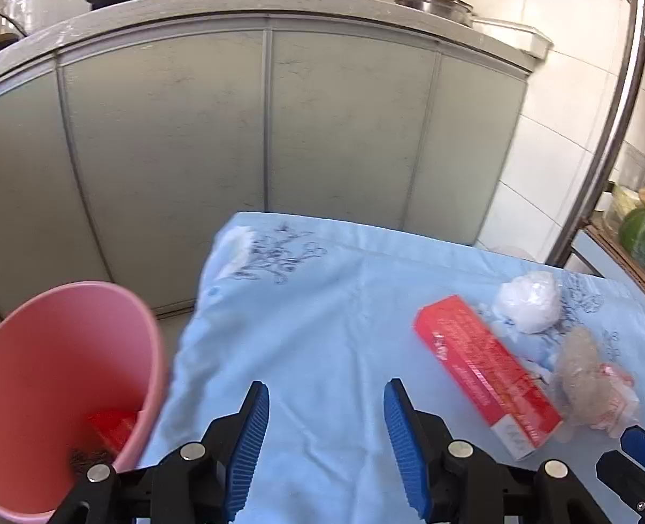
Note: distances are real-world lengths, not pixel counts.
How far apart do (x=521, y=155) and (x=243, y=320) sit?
1.023m

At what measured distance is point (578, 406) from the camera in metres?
0.165

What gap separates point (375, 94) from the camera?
668 mm

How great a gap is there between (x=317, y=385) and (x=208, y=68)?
1.885ft

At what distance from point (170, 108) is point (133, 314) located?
0.454 meters

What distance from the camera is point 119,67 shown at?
431mm

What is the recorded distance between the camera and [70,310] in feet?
0.837

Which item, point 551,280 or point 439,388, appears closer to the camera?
point 439,388

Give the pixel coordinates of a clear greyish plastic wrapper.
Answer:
[580, 371]

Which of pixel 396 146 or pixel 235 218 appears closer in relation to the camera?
pixel 235 218

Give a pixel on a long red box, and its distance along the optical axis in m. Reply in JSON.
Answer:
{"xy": [484, 371], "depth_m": 0.201}

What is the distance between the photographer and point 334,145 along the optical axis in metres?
0.717

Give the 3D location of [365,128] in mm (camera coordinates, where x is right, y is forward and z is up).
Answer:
(95, 715, 311)

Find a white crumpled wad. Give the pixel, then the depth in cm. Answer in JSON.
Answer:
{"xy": [529, 294], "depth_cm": 24.4}

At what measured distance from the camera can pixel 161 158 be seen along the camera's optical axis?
1.890 feet

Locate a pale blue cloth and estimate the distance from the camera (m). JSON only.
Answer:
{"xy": [331, 350], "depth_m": 0.235}

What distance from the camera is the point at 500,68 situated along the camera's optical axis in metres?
0.711

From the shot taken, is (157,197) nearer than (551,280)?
No

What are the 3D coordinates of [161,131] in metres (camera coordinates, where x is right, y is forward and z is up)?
(-0.304, 0.545, 0.259)

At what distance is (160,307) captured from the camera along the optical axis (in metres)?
0.783

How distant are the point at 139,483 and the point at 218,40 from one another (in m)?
0.643
